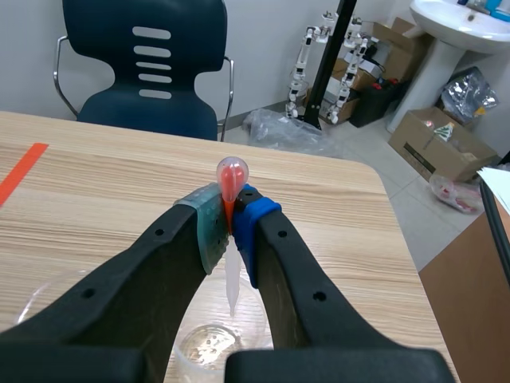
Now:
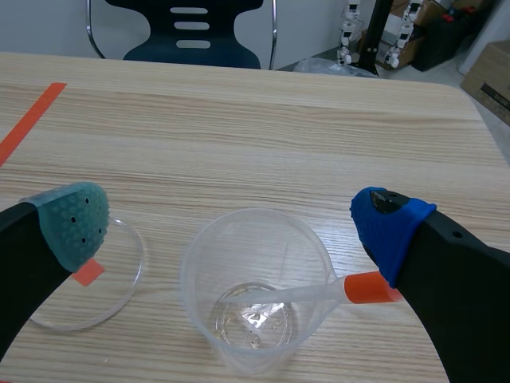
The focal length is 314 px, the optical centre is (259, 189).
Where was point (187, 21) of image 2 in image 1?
[151, 74]
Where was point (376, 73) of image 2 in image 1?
[319, 126]
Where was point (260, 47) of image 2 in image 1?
[216, 97]
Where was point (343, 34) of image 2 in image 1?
[291, 91]
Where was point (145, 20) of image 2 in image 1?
[110, 69]
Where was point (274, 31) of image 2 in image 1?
[231, 92]
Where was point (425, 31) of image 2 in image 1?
[360, 94]
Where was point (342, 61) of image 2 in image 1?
[289, 114]
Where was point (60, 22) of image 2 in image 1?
[23, 62]
